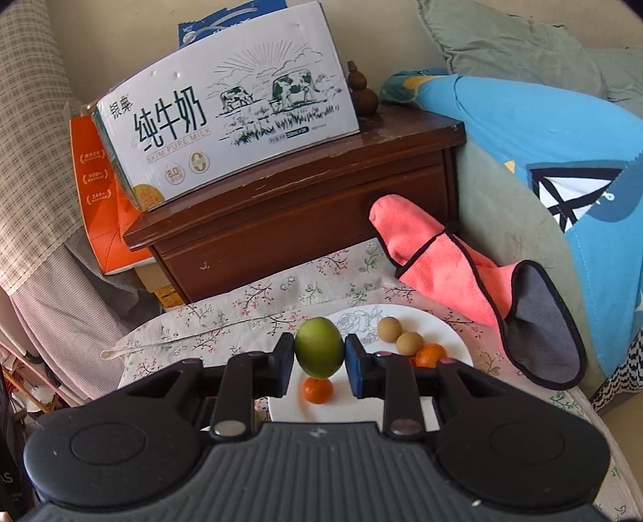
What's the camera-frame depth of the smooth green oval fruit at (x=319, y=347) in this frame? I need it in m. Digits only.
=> 0.130
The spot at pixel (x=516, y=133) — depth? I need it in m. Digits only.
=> 0.219
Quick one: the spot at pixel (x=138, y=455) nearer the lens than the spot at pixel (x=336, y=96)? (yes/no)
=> yes
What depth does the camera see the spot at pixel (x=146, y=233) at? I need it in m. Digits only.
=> 0.359
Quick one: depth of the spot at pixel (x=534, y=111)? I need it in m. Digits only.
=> 0.184
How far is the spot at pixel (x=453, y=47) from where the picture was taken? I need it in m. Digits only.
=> 0.435
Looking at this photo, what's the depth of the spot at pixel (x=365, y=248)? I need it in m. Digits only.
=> 0.404
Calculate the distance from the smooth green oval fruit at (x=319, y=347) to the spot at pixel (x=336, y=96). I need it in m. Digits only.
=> 0.344
